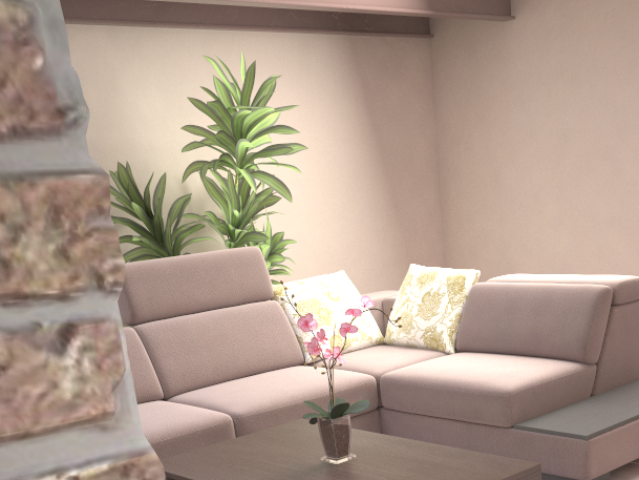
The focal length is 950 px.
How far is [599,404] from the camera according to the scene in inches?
155

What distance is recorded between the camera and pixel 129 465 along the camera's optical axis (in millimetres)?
529

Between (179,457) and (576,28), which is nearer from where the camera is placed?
(179,457)

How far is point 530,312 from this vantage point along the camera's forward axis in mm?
4371

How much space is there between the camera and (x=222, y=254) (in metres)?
4.75

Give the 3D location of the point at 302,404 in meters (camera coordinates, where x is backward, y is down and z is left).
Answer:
(-4.07, 0.67, 0.08)

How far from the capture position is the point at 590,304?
416cm

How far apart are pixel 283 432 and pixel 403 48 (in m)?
3.77

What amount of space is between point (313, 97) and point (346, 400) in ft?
8.36

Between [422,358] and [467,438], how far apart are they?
27.5 inches

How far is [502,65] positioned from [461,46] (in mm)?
366

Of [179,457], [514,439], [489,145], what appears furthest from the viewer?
[489,145]

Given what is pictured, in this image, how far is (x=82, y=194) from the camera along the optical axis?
521mm

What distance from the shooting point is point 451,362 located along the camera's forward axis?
4.33 metres

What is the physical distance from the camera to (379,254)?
6.59 m

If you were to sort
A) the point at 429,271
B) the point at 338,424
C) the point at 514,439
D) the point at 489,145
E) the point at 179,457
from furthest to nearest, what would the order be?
the point at 489,145, the point at 429,271, the point at 514,439, the point at 179,457, the point at 338,424

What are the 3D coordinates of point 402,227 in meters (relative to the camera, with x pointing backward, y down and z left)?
(-6.73, -0.08, -0.56)

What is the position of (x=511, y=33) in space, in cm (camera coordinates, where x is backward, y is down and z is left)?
(-636, -122, -119)

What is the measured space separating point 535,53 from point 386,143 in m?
1.08

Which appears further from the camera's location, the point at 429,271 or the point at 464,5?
the point at 464,5

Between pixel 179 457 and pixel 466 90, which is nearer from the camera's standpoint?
pixel 179 457

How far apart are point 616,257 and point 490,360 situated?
6.35 feet

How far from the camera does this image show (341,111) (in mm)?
6415
